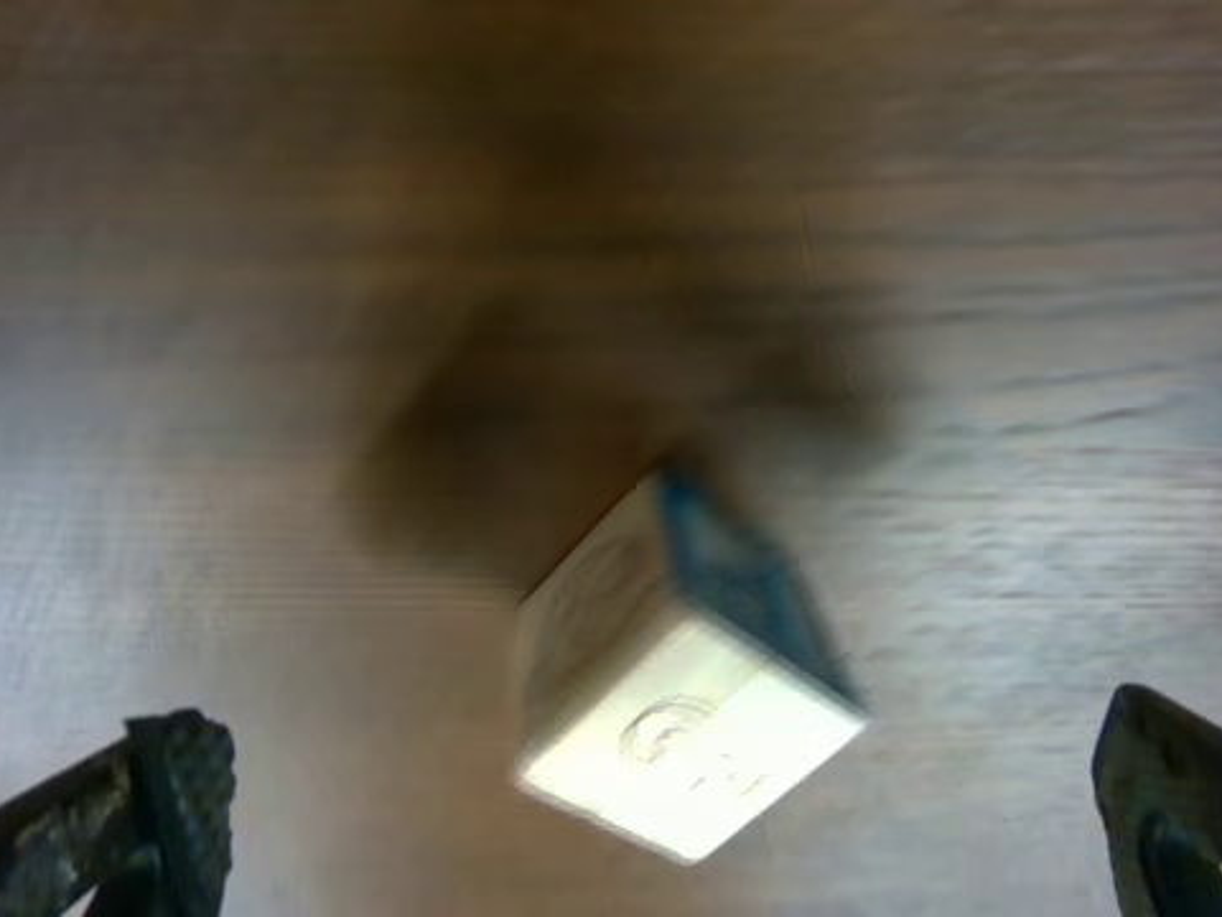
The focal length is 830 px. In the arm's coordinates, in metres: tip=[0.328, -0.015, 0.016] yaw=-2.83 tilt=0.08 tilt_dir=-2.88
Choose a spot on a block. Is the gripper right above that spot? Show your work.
Block: at (691, 704)
Where the gripper would land: (630, 753)
Error right in the picture ≈ 0.007 m
Error up in the picture ≈ 0.011 m
Picture right, in the arm's axes = (cos(yaw), sin(yaw)) = (cos(-2.83), sin(-2.83)) = (-0.952, -0.307)
Picture up, in the arm's axes = (-sin(yaw), cos(yaw)) = (0.307, -0.952)
Move = error right × picture right + error up × picture up = 0.007 × (-0.952, -0.307) + 0.011 × (0.307, -0.952) = (-0.003, -0.013) m
Target = tip + move = (0.328, -0.015) + (-0.003, -0.013) = (0.325, -0.028) m
Distance to move = √((-0.003)² + (-0.013)²) = 0.013 m
Lined up (within 0.02 m)? 0.013 < 0.02, so yes
